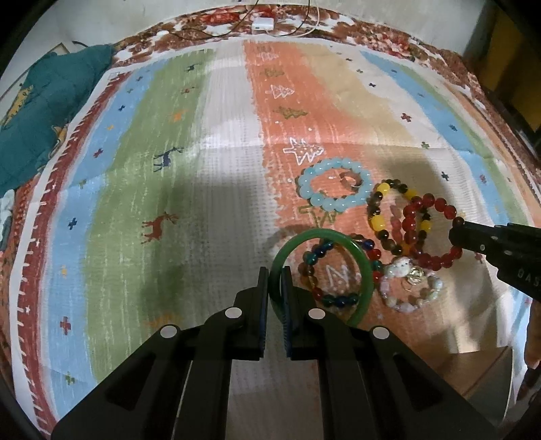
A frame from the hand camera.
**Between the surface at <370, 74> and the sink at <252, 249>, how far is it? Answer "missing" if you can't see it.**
missing

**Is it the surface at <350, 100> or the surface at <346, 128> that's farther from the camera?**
The surface at <350, 100>

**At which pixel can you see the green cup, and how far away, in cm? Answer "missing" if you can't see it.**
missing

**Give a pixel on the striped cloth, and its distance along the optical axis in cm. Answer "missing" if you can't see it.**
<202, 210>, 16.7 cm

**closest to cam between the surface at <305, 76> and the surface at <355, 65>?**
The surface at <305, 76>

